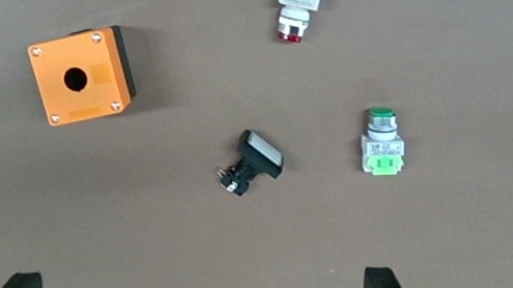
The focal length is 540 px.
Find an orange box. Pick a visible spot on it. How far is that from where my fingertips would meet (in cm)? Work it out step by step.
Where the fingertips would meet: at (208, 282), depth ≈ 16.4 cm
Orange box: at (84, 74), depth ≈ 49.8 cm
Ahead = object depth - fingertip depth = 49.8 - 16.4 = 33.4 cm
Right of the fingertips ≈ -13.4 cm
Down from the fingertips ≈ -6.5 cm
Total distance = √(ahead² + right² + down²) = √(33.4² + (-13.4)² + (-6.5)²) = 36.6 cm
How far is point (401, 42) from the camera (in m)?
0.542
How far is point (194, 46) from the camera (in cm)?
54.5
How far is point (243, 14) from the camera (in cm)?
53.8
